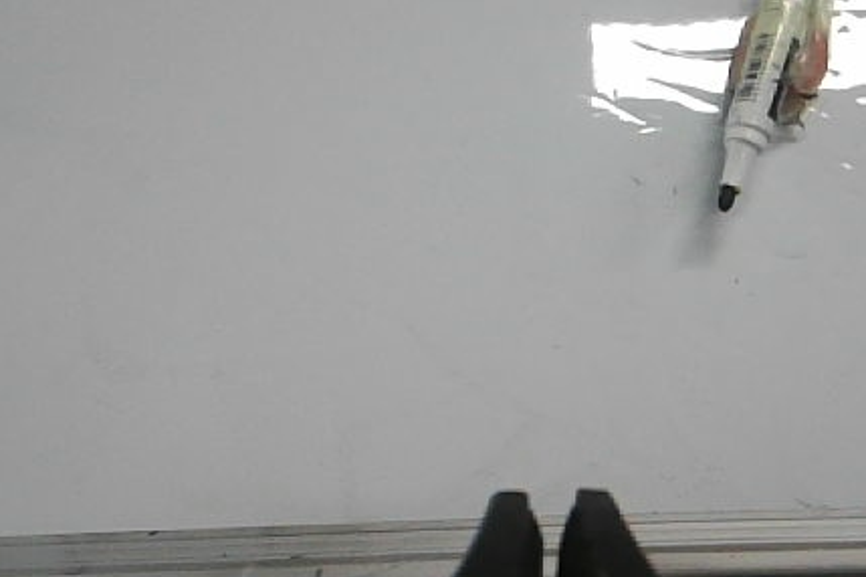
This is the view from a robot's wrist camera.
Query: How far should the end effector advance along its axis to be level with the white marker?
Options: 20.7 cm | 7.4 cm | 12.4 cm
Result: 20.7 cm
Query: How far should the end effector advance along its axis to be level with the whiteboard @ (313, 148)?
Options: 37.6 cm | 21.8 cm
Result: 21.8 cm
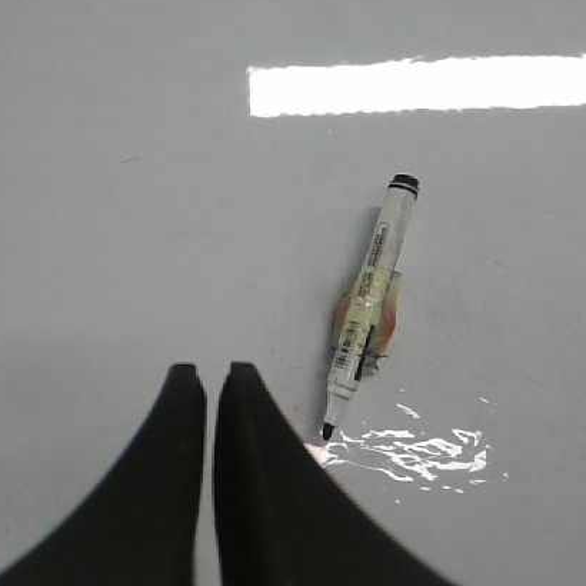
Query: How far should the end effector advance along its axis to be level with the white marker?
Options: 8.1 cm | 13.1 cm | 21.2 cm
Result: 21.2 cm
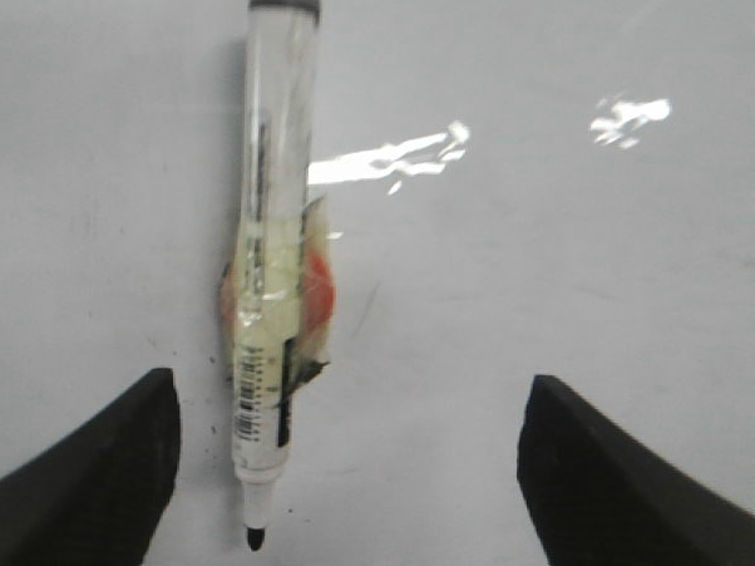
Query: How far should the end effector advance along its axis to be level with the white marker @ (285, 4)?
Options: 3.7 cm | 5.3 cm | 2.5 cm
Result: 5.3 cm
